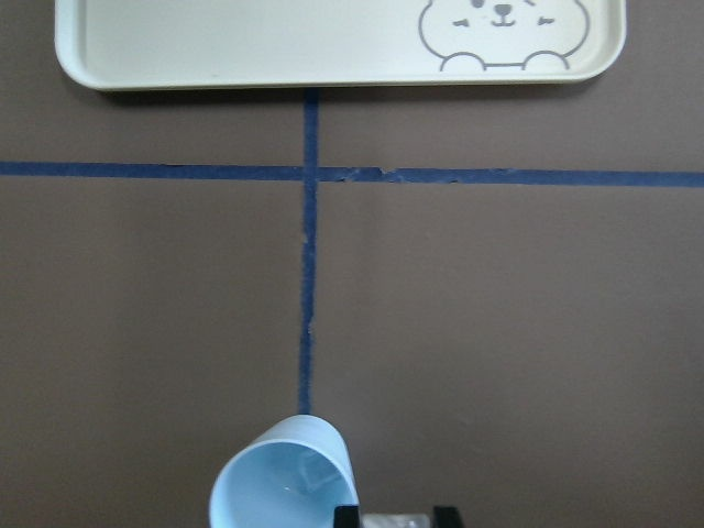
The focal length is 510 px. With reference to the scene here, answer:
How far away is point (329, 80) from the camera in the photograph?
339 millimetres

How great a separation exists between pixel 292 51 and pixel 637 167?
245 millimetres

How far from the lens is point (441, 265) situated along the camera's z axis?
1.123ft

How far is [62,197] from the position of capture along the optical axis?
1.168 ft

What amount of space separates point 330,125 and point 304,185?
44 millimetres

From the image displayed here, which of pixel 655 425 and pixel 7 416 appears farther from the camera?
pixel 7 416

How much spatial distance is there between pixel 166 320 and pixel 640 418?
1.065ft

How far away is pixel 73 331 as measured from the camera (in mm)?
354

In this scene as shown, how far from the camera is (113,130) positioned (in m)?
0.355

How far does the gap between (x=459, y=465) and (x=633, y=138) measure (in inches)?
9.73

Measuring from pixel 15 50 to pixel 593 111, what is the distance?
1.325 feet

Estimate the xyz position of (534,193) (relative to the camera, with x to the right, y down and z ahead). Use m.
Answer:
(0.121, -0.046, 0.340)

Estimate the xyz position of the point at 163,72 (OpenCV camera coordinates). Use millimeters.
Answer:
(-132, -132, 352)

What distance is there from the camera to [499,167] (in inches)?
13.44

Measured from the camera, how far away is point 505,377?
13.36 inches

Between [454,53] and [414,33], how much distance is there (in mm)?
31

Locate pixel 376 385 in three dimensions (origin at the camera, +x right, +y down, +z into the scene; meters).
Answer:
(0.016, 0.083, 0.343)

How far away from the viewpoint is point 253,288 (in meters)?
0.348

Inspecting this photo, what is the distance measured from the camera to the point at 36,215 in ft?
1.171
